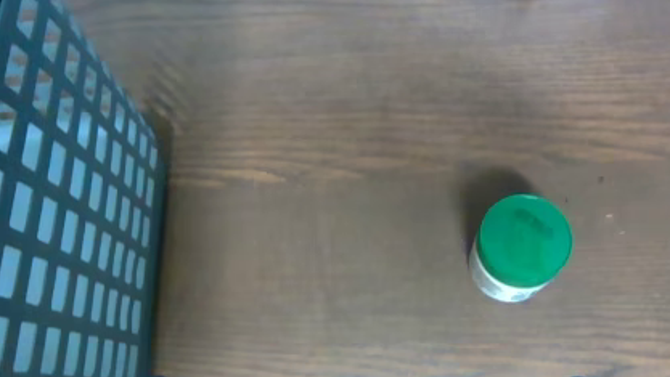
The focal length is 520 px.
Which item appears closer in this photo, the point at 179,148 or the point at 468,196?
the point at 468,196

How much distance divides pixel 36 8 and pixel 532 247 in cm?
34.6

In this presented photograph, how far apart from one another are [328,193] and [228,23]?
0.230m

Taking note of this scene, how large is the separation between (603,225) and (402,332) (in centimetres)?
19.9

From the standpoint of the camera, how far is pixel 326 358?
1.427ft

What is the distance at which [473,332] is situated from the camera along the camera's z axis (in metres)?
0.426

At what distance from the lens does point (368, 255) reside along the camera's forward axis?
0.462 metres

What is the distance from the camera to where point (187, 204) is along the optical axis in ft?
1.661

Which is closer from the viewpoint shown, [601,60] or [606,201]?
[606,201]

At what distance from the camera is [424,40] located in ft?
1.761

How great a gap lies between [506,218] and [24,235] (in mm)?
304

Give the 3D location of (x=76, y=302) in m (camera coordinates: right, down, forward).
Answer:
(-0.162, 0.072, 0.330)

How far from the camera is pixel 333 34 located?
21.85 inches

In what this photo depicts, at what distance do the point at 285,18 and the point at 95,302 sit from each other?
0.355 m

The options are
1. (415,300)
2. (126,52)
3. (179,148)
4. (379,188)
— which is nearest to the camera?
(415,300)

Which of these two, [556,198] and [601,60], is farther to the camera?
[601,60]

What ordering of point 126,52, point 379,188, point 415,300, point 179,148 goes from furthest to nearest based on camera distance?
point 126,52
point 179,148
point 379,188
point 415,300

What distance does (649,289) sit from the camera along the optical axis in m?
0.418

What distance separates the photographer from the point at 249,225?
1.606 ft

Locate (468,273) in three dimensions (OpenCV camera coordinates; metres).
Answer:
(0.116, 0.074, 0.445)

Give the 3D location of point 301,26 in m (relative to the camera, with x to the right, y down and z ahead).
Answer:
(-0.035, -0.171, 0.565)

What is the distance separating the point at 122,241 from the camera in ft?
1.309

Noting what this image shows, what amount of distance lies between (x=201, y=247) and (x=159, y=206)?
0.054 m
